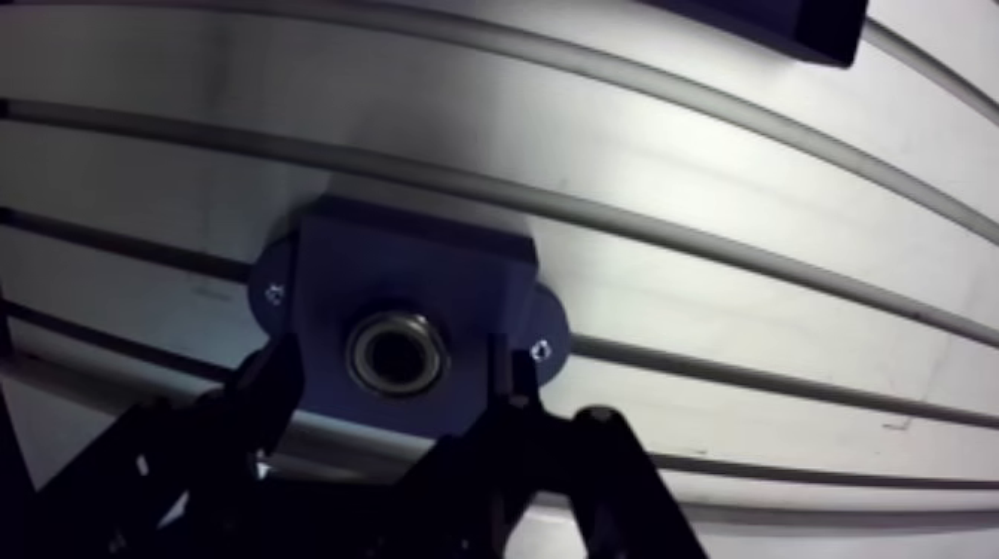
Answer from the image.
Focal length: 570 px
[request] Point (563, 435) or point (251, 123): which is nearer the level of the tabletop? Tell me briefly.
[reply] Of point (563, 435) and point (251, 123), point (251, 123) is lower.
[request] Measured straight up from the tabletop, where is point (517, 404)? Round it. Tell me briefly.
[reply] Relative to the tabletop, the height of point (517, 404) is 3 inches.
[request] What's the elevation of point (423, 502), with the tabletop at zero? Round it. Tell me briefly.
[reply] Measured up from the tabletop, point (423, 502) is at 5 inches.
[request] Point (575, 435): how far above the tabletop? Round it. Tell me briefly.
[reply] Relative to the tabletop, the height of point (575, 435) is 4 inches.
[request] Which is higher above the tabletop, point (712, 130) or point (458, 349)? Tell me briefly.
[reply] The one that's higher is point (458, 349).
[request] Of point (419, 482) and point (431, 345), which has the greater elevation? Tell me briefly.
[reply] The one that's higher is point (419, 482).
